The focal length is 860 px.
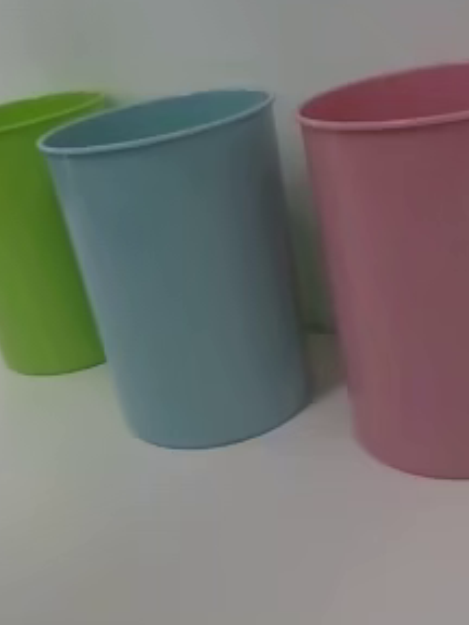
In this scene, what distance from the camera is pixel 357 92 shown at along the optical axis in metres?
0.560

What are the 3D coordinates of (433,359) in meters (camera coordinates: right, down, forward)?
(0.113, 0.027, 0.488)

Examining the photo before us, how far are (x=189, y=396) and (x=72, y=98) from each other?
1.171 ft

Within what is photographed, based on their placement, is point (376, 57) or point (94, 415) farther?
point (94, 415)

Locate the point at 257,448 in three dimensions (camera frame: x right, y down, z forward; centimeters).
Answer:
(1.6, 9.4, 59.1)

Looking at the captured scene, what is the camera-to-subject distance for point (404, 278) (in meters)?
0.472

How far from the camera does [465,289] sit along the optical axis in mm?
466

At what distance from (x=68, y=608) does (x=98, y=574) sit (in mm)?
30

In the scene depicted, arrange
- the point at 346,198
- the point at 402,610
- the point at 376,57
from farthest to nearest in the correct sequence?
the point at 376,57, the point at 346,198, the point at 402,610

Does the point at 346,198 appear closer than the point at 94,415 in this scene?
Yes

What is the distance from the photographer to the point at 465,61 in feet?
1.811

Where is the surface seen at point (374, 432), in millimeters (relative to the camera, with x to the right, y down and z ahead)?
(89, 77, 543)

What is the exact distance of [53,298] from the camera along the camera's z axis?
73.7 cm

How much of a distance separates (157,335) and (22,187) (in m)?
0.208

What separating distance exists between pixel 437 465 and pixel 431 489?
15 mm

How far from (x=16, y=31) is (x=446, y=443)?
0.579 meters

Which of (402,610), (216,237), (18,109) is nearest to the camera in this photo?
(402,610)

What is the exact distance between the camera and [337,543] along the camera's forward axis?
1.580 feet

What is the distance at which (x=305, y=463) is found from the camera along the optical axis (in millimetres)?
564

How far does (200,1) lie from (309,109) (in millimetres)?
214

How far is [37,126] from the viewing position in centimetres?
68.3

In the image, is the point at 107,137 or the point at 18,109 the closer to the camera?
the point at 107,137

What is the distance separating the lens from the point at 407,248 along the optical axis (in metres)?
0.464
